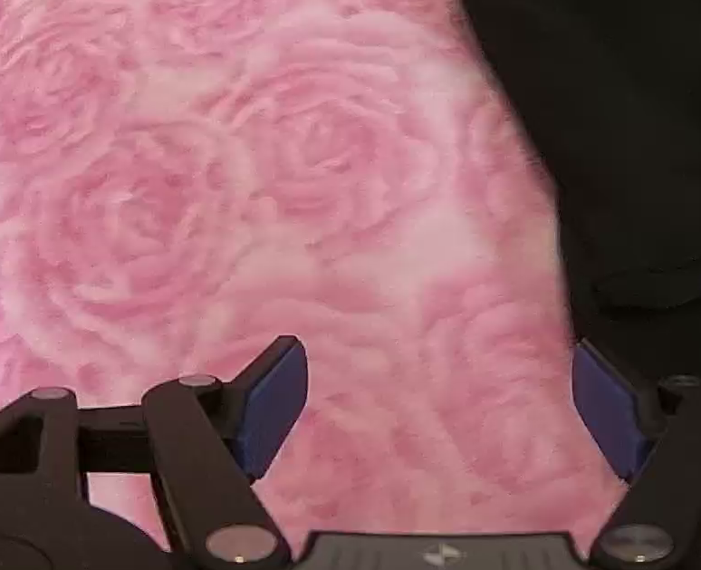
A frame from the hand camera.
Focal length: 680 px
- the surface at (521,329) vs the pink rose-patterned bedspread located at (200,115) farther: The pink rose-patterned bedspread located at (200,115)
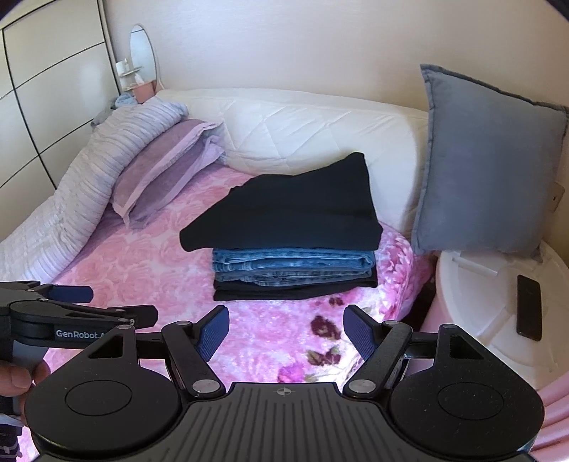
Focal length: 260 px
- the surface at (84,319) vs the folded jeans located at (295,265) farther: The folded jeans located at (295,265)
